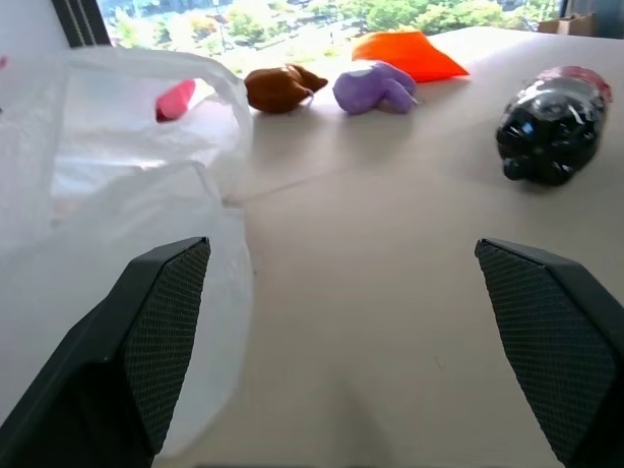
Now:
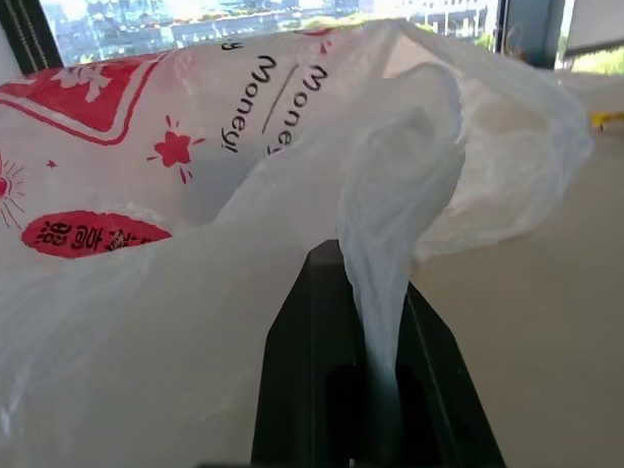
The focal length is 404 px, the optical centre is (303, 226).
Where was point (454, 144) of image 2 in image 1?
moved
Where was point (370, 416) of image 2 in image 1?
on the gripper
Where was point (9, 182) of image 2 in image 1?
hidden
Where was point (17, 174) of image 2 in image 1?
hidden
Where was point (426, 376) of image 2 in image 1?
on the gripper
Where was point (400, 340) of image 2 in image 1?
on the gripper
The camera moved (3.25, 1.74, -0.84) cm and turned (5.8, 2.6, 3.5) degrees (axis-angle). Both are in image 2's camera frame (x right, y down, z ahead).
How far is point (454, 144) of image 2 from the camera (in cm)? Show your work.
Same point in image 1: it moved, so can't triangulate
Depth ≈ 8.4 cm
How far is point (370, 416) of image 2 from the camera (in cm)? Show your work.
Same point in image 1: it moves with the camera, so can't triangulate
Depth ≈ 6.0 cm
